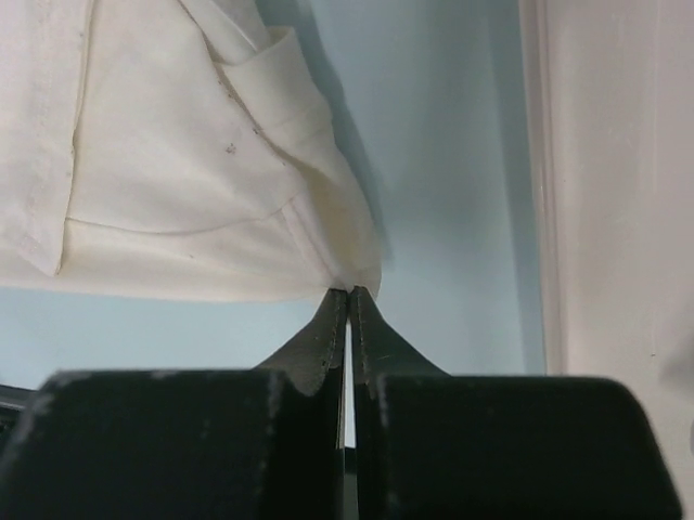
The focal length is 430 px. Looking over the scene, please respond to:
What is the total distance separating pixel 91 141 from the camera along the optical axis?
0.582ft

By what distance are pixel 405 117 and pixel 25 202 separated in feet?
0.64

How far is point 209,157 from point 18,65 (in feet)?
0.28

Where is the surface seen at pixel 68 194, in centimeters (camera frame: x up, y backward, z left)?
(3.2, -19.6, 13.2)

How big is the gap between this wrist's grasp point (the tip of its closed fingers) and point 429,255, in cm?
4.3

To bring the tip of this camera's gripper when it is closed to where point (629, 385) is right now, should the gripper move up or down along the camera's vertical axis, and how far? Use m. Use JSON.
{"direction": "down", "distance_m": 0.032}

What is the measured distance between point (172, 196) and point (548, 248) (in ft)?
0.49

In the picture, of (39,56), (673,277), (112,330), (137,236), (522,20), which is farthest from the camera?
(112,330)

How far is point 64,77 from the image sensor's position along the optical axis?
162mm

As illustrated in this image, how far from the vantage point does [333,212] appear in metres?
0.16

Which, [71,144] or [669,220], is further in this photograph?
[71,144]

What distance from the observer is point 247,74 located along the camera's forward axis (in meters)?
0.14

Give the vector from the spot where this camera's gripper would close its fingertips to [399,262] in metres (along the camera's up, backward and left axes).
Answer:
(0.017, -0.028, -0.021)

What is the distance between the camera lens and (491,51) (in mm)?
120

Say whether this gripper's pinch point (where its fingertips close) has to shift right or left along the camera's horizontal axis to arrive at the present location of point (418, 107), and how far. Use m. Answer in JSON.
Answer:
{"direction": "right", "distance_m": 0.023}

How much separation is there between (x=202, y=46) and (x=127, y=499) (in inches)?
5.64

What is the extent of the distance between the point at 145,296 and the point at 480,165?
17.8 cm

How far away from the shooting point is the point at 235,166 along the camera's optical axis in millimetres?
158

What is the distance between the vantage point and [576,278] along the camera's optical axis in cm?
14.8

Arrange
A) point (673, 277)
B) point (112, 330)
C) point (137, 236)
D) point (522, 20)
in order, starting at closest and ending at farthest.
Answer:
point (522, 20) → point (673, 277) → point (137, 236) → point (112, 330)

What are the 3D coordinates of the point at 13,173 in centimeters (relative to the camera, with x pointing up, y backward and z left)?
(4.3, -20.2, 16.3)

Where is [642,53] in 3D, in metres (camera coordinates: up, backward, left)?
(0.052, -0.105, -0.073)

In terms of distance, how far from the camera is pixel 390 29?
12.6 centimetres

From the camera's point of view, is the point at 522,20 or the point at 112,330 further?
the point at 112,330

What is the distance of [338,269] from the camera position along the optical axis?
0.16m

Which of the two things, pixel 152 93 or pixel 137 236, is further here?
pixel 137 236

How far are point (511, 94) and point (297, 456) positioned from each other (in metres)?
0.12
